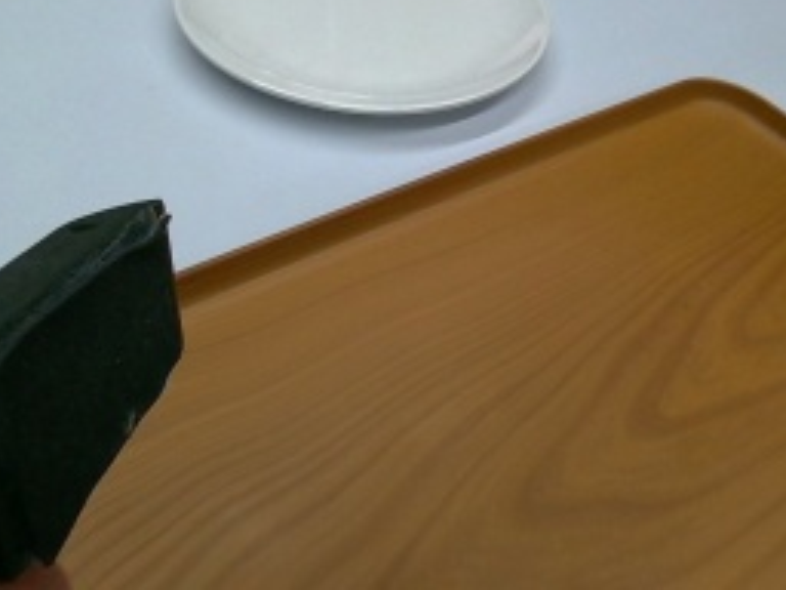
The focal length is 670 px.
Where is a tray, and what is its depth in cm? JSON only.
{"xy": [572, 361], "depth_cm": 23.8}
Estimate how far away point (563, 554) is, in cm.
19.2
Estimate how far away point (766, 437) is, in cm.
23.0
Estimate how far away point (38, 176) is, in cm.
26.4
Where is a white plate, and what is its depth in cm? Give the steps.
Pixel: (363, 4)
Endpoints: (176, 13), (548, 13)
Apparent size = 548 - 176 = 372 px
Actual size ~ 19.8 cm
Depth = focal length * actual size / apparent size = 670 * 19.8 / 372 = 35.7 cm
